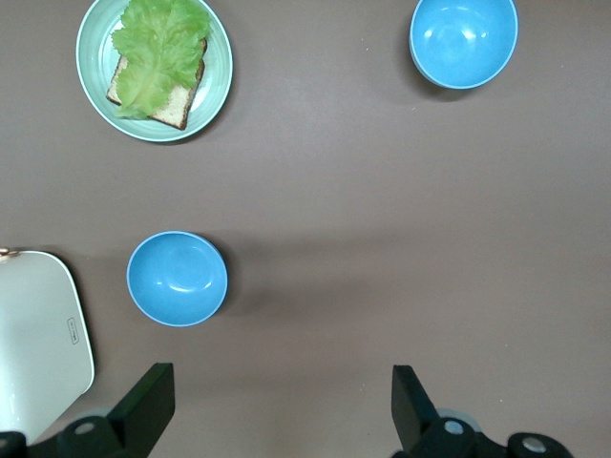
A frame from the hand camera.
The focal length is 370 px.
Compare the point at x=380, y=241 with the lettuce sandwich plate at x=153, y=69: which one is closer to the camera? the lettuce sandwich plate at x=153, y=69
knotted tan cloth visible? no
If you stretched a string from the point at x=346, y=221 straight to the point at x=318, y=365, how long would it be (meters)? 0.234 metres
